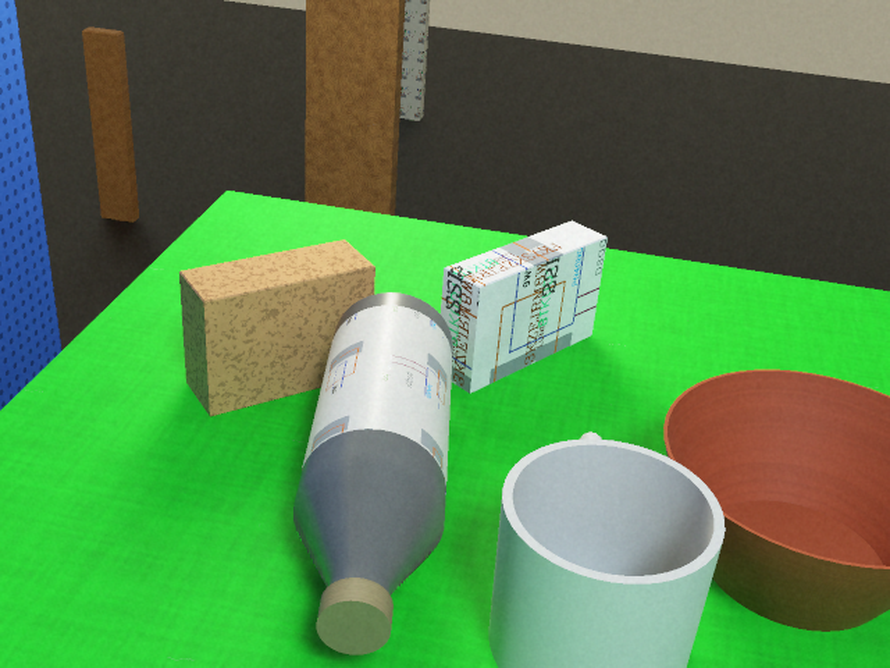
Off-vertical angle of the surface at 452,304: 0 degrees
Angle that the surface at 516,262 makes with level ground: 0 degrees
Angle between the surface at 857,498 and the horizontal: 64 degrees
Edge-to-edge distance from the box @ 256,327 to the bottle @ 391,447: 0.5 cm
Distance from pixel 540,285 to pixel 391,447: 20.2 cm
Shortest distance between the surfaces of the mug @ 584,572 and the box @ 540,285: 12.4 cm
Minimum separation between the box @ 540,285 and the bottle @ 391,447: 1.3 cm
